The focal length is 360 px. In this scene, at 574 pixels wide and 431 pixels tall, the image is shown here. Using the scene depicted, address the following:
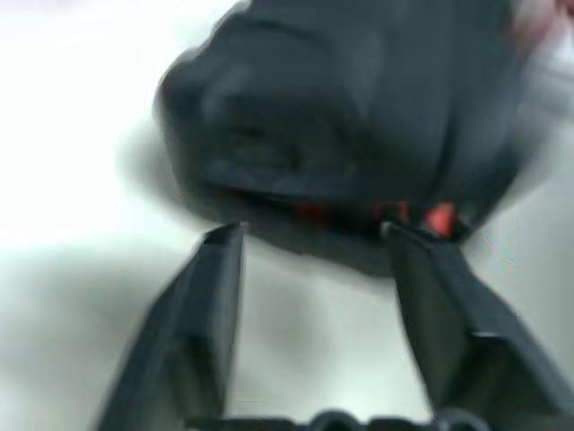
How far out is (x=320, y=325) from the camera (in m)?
0.130

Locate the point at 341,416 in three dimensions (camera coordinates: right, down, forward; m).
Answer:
(0.009, 0.034, 0.061)

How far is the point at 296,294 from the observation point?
0.452ft

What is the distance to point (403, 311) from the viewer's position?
0.086 metres

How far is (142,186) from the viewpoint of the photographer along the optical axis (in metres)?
0.172

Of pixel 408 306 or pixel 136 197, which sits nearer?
pixel 408 306

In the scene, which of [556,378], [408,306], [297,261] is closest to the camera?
[556,378]

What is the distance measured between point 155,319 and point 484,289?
0.060 meters

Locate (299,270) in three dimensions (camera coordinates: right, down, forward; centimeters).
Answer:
(0.4, 2.2, 14.5)

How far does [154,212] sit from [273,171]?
0.062 m

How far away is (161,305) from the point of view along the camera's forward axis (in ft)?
0.217

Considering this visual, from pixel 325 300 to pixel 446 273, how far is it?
0.243 ft

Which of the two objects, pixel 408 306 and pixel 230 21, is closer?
pixel 408 306

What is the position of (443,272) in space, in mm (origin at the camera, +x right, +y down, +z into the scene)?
(30, 11, 69)

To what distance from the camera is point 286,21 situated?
14.0cm

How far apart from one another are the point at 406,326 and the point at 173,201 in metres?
0.121

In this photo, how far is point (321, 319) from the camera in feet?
0.433

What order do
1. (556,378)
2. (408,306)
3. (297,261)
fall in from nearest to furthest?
(556,378), (408,306), (297,261)

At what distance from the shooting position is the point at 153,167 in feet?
0.591

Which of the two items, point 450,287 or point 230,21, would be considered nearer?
point 450,287

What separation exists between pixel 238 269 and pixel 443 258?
1.93 inches

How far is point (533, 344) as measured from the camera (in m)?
0.062
